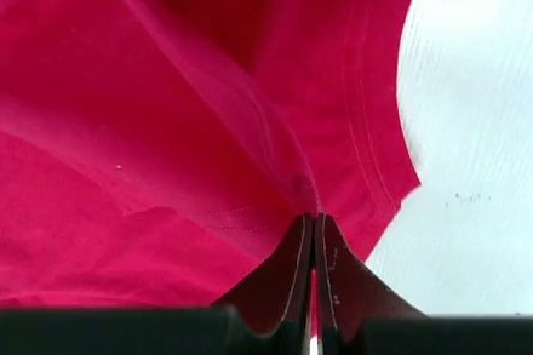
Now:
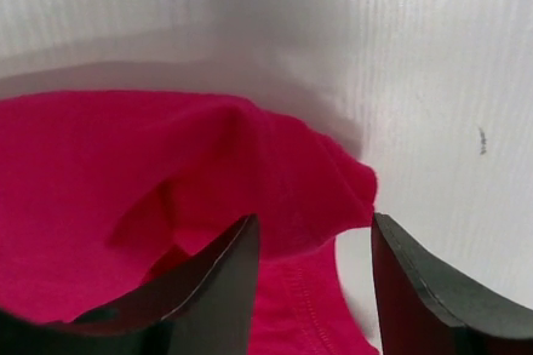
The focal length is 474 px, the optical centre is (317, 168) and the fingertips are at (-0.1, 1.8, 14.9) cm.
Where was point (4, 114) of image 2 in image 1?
out of view
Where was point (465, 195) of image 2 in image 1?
out of view
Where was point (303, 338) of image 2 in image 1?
[350, 144]
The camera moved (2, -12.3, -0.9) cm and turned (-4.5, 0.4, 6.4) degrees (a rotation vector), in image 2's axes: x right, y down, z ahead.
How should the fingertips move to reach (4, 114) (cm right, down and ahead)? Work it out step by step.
In image 1: out of view, so can't triangulate
Depth ≈ 15.0 cm
Right of the camera = (x − centre x) × depth / focal length = (4 − 317) × 15.0 / 474 = -9.9 cm
Down from the camera = (y − centre y) × depth / focal length = (114 − 168) × 15.0 / 474 = -1.7 cm
From the fingertips = (right, down, depth) − fingertips = (-9.9, -1.7, 15.0) − (-0.1, 1.8, 14.9) = (-9.8, -3.5, 0.1) cm
Between the fingers? no
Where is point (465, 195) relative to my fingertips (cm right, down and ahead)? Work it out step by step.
In image 1: out of view, so can't triangulate
Depth ≈ 21.5 cm
Right of the camera = (x − centre x) × depth / focal length = (465 − 317) × 21.5 / 474 = 6.7 cm
Down from the camera = (y − centre y) × depth / focal length = (195 − 168) × 21.5 / 474 = 1.2 cm
From the fingertips = (right, down, depth) − fingertips = (6.7, 1.2, 21.5) − (-0.1, 1.8, 14.9) = (6.8, -0.6, 6.6) cm
Between the fingers? no
